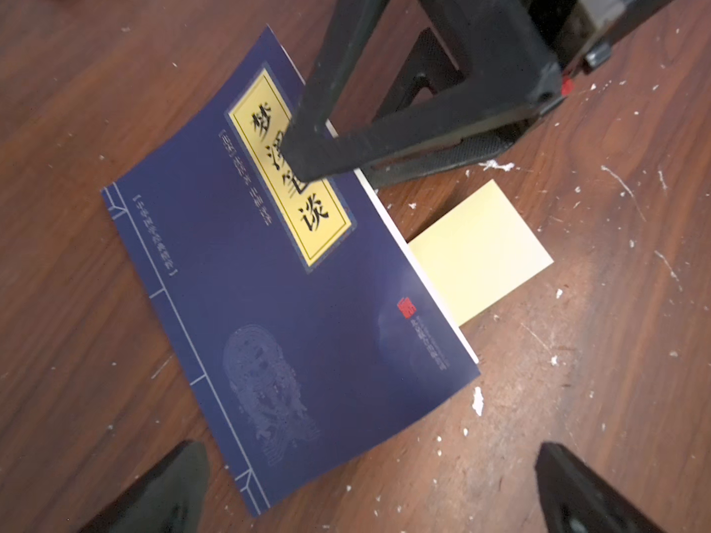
The side of the gripper that the book is on is the left.
The approach-axis offset between the TCP and the book is 7.1cm.
